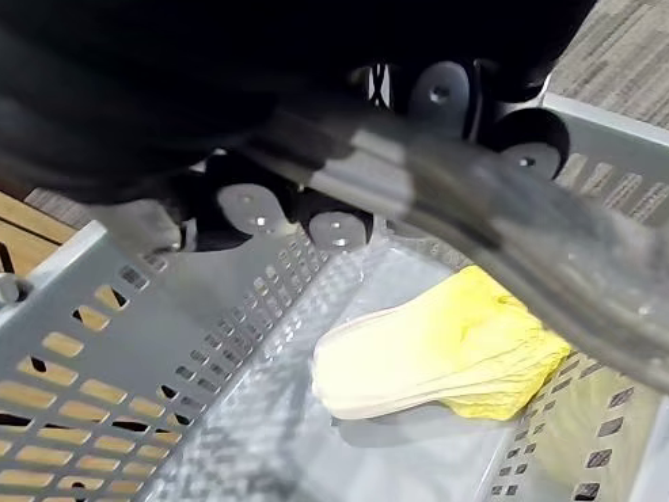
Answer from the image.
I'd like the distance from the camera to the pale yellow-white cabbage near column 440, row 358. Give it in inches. 11.3 inches
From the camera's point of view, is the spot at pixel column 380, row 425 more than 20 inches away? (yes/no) no
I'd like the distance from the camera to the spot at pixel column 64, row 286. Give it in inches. 7.6 inches
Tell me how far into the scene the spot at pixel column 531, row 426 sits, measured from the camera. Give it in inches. 10.0 inches
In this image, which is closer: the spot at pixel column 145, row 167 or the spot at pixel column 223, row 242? the spot at pixel column 145, row 167
